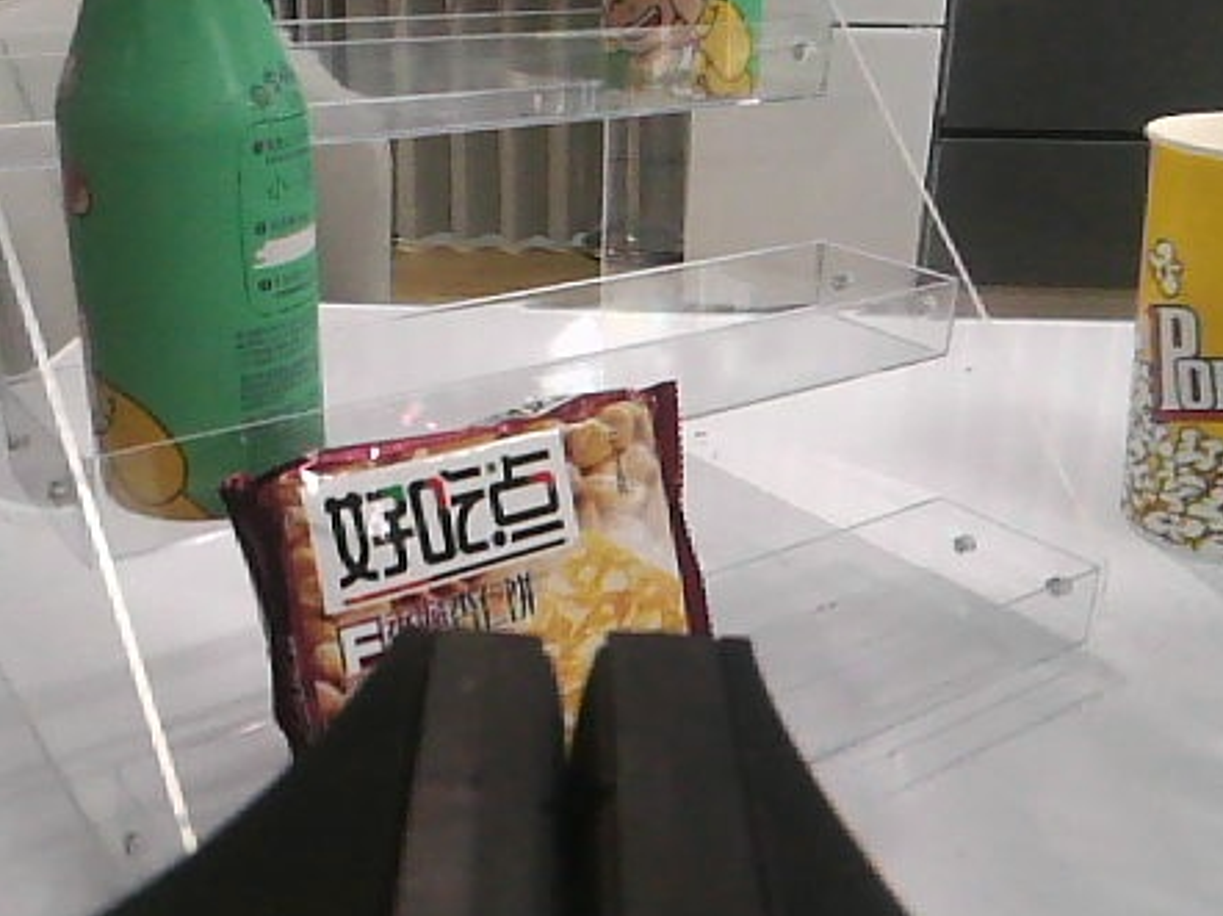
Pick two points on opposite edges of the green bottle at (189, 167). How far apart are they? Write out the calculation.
True span ≈ 6.4 cm
Opposite edges: (65, 180), (307, 155)
Span in pixels = √((307 − 65)² + (180 − 155)²) = 243 px
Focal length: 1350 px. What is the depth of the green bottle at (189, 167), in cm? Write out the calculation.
Distance = focal length × true span ÷ span in pixels = 1350 × 6.4 ÷ 243 = 35.6 cm
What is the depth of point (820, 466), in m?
0.693
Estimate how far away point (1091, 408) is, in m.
0.770
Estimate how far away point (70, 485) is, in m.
0.354
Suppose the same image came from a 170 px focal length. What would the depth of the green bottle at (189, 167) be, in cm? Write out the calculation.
Distance = focal length × true span ÷ span in pixels = 170 × 6.4 ÷ 243 = 4.5 cm
